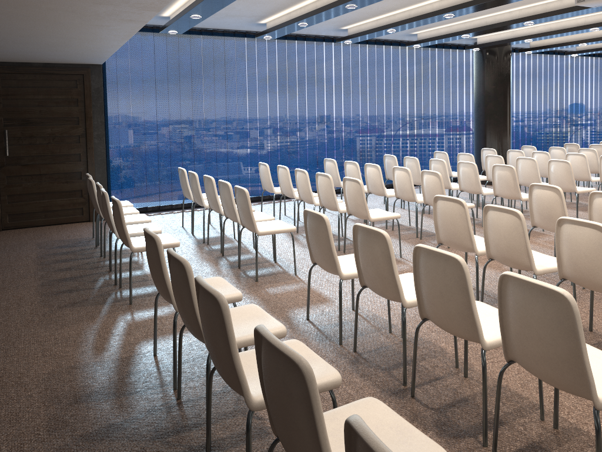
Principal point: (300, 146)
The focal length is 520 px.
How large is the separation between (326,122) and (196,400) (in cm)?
762

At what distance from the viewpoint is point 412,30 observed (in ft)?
31.7

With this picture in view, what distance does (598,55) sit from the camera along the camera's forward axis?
46.1 ft

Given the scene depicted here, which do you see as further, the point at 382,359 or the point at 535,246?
the point at 535,246

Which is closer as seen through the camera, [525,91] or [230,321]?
[230,321]

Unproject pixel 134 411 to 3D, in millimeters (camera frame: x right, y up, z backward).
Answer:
(-893, -1426, -2771)

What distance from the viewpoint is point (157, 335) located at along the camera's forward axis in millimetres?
3746

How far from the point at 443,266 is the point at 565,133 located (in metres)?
12.7

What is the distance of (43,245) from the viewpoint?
21.6 feet

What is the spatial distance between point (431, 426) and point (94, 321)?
106 inches

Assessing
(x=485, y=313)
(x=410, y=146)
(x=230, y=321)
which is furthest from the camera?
(x=410, y=146)

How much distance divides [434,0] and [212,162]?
460 centimetres

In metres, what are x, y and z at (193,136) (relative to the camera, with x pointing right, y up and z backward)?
(-1.87, 0.18, -8.98)

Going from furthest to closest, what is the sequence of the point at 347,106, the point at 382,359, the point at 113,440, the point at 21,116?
the point at 347,106 > the point at 21,116 > the point at 382,359 > the point at 113,440

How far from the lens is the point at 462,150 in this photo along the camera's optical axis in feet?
39.1

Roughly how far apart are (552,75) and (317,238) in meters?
11.7

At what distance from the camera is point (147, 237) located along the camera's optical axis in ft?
10.3

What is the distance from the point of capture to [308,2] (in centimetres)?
712

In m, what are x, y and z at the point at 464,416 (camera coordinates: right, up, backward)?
(0.84, -1.39, -2.66)

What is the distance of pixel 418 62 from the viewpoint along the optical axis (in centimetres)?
1119

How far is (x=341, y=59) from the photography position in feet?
33.9

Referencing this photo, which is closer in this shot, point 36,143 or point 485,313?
point 485,313

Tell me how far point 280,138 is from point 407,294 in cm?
673
